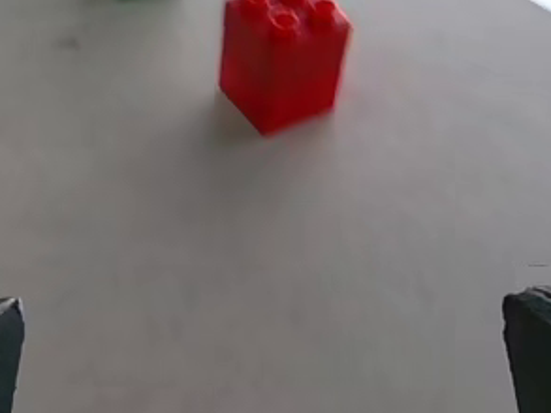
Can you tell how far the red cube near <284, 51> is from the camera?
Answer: Roughly 23.2 cm from the viewpoint.
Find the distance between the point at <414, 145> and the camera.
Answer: Its depth is about 25.3 cm.
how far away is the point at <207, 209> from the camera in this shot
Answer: Looks like 22.6 cm.
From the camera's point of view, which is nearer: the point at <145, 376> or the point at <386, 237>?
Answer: The point at <145, 376>, it seems.
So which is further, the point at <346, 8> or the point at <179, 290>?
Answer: The point at <346, 8> lies farther out.
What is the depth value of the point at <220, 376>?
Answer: 18.7 cm or so.
